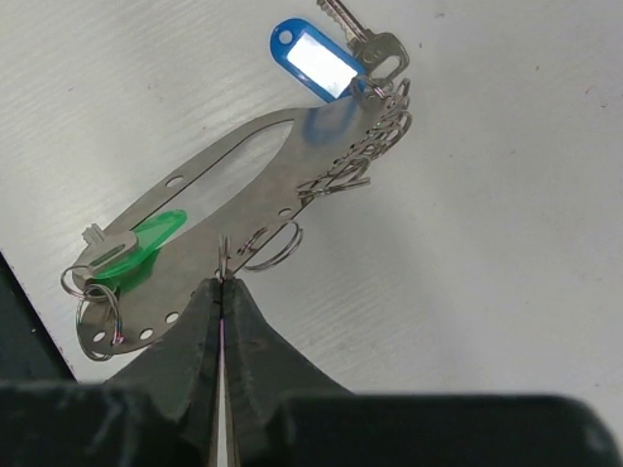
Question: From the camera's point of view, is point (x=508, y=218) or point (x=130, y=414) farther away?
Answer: Point (x=508, y=218).

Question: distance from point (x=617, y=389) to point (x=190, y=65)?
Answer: ~24.8 cm.

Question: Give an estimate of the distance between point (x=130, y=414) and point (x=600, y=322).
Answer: ~27.9 cm.

